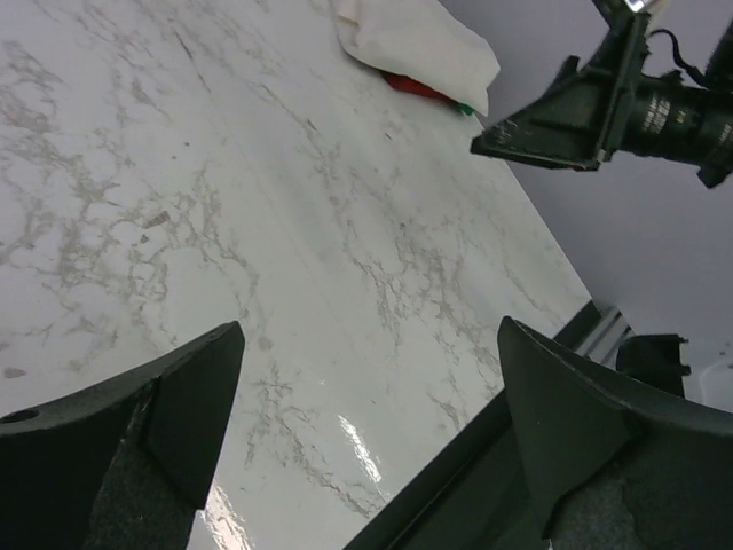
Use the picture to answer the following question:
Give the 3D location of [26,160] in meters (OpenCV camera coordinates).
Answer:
(-0.255, -0.085, 0.327)

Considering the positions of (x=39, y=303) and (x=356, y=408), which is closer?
(x=39, y=303)

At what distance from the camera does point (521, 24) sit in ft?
2.572

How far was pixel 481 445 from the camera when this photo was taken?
47.4cm

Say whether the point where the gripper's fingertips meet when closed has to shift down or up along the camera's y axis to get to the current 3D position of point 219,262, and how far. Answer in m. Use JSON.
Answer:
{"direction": "up", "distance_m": 0.030}

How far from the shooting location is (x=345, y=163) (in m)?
0.540

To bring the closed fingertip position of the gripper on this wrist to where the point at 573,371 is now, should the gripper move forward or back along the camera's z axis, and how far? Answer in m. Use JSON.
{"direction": "back", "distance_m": 0.051}

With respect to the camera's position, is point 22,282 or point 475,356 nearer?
point 22,282

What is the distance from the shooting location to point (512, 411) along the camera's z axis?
13.5 centimetres

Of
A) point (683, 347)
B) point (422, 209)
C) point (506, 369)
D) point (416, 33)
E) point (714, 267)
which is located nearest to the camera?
point (506, 369)

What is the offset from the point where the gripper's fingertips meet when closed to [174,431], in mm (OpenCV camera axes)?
(-42, 16, -51)

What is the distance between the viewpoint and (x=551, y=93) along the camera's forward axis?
0.317m

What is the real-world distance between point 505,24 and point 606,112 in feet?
1.987

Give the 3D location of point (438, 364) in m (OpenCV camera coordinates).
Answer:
(0.070, 0.095, 0.483)

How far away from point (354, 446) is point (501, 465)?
0.598 feet

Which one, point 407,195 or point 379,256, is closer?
point 379,256

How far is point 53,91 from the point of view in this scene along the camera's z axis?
14.28 inches

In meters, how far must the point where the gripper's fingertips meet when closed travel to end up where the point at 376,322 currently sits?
0.310

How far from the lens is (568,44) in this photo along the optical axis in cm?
74.3

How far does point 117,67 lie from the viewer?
409mm

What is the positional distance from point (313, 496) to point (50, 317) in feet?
0.737

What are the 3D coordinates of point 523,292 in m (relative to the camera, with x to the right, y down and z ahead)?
(0.219, 0.023, 0.649)

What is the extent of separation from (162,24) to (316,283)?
320 millimetres

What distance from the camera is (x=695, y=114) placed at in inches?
12.98

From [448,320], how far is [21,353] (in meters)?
0.396

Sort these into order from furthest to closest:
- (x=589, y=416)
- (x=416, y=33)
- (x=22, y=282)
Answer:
(x=416, y=33) → (x=22, y=282) → (x=589, y=416)

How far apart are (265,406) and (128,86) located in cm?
31.4
